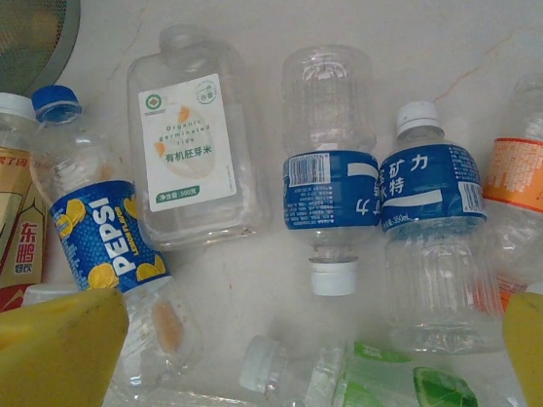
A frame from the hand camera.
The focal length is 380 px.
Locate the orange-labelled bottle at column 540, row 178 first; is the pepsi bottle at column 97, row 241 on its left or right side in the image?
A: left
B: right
A
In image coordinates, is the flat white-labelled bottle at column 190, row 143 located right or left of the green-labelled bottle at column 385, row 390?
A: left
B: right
A
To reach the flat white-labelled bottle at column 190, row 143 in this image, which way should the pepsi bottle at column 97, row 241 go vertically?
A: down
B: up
B
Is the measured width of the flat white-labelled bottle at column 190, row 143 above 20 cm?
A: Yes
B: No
B
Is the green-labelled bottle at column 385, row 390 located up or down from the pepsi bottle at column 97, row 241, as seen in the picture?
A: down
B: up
A
